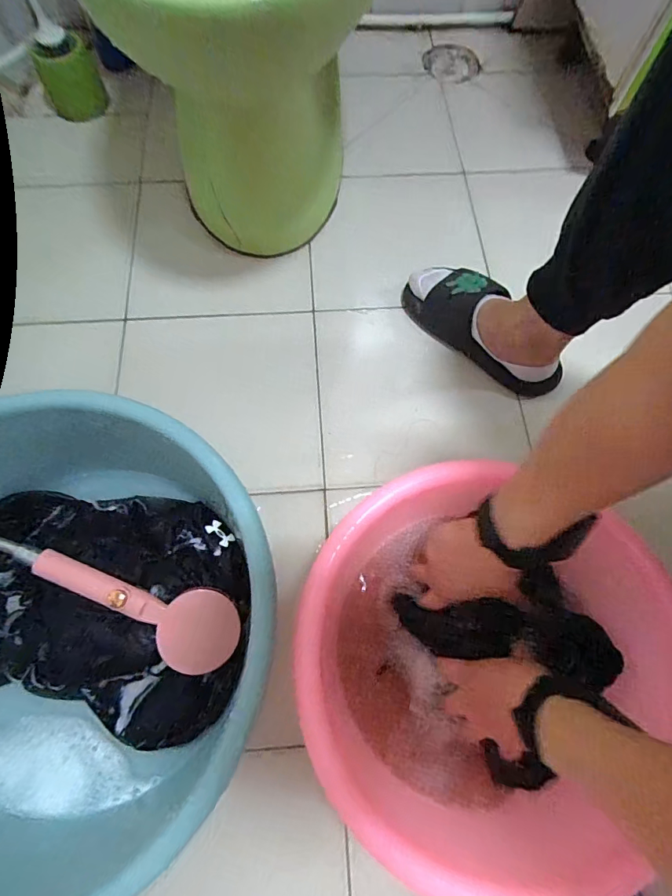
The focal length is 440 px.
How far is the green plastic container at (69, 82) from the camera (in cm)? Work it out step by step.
Endpoints: (66, 31), (95, 119)
Physical size ≈ 17.1 cm
Size in the image = √((95 − 66)² + (119 − 31)²) = 93 px
Depth = focal length × physical size / size in the image = 440 × 17.1 / 93 = 80.9 cm
